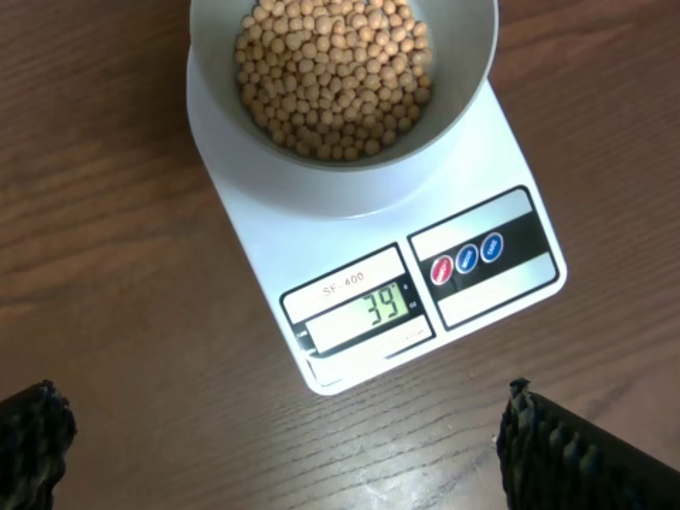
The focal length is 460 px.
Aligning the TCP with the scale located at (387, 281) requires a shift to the right.
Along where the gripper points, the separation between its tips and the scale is one hundred forty millimetres.
